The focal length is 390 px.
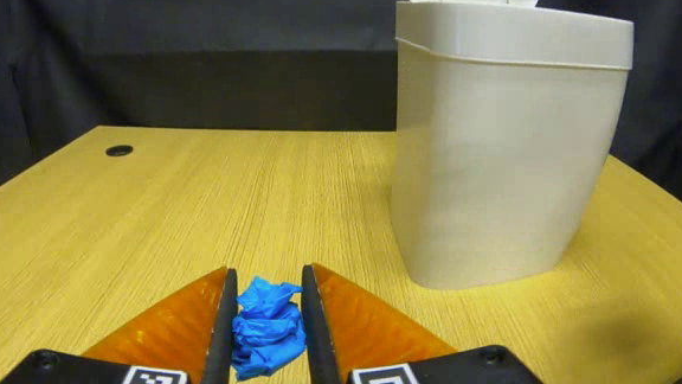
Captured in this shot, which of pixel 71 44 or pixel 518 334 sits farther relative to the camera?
pixel 71 44

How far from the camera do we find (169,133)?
685 mm

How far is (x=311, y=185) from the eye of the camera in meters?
0.548

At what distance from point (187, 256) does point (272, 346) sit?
28.5 cm

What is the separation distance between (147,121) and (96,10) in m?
0.296

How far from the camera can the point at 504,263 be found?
0.335 metres

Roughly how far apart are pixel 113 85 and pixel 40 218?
408mm

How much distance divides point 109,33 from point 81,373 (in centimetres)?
77.7

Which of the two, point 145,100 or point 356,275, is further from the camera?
point 145,100

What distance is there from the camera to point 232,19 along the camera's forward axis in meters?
0.627

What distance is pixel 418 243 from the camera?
1.117 feet

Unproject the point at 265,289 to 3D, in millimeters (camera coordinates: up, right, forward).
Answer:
(-46, -29, 149)

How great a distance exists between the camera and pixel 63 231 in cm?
37.4

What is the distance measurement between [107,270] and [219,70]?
0.505 meters

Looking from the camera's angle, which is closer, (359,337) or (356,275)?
(359,337)

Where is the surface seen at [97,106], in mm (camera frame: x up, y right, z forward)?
(192, -520, 673)

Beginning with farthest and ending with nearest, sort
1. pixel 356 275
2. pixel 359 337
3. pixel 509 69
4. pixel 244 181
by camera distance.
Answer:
pixel 244 181, pixel 356 275, pixel 509 69, pixel 359 337

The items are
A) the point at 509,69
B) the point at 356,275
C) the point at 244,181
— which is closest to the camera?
the point at 509,69

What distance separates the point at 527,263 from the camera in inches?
13.42

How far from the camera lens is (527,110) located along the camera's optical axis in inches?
9.67

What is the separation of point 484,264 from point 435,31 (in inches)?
9.22

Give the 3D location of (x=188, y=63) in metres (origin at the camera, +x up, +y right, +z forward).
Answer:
(0.282, -0.297, 0.658)

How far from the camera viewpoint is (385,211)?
1.616 feet
